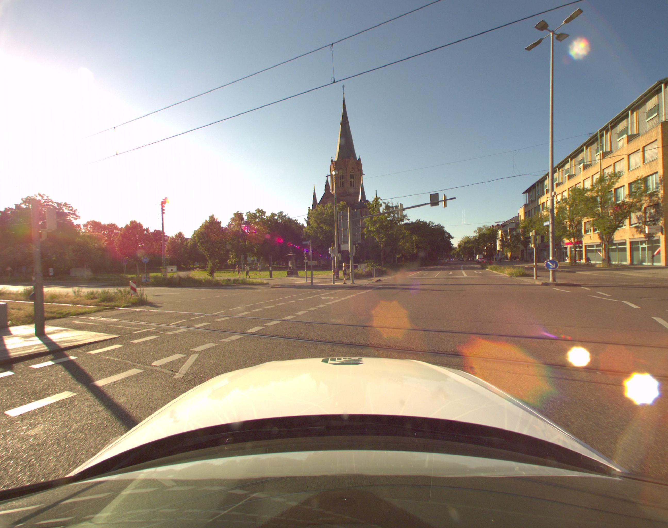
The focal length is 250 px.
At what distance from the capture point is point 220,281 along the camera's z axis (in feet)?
91.5

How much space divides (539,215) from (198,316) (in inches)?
2520

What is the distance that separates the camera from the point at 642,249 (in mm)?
30475

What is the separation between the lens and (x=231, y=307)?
9516 mm

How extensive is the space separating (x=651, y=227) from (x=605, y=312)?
34.4 m

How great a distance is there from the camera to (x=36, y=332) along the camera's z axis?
641cm

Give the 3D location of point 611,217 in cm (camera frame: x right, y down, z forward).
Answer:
(3893, -632, 3563)

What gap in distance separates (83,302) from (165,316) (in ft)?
25.5

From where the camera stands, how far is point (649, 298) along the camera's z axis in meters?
8.77

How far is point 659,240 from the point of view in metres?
27.3

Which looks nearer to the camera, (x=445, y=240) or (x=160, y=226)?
(x=160, y=226)

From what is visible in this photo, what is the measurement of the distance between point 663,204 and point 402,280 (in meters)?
30.3

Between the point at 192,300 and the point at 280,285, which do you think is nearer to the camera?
the point at 192,300

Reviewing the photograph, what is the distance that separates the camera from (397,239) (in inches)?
1929

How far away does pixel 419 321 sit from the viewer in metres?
6.46

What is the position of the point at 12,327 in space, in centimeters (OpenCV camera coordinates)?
(-915, 181, 702)

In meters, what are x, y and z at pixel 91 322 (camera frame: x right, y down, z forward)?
(-7.52, 1.81, 7.59)

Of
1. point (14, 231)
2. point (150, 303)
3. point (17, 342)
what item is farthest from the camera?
point (14, 231)

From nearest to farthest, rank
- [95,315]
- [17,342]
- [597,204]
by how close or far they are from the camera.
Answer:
[17,342] → [95,315] → [597,204]

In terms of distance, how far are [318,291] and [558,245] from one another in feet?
199

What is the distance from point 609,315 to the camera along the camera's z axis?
643 centimetres

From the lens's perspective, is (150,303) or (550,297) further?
(150,303)

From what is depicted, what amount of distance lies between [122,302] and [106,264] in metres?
90.9
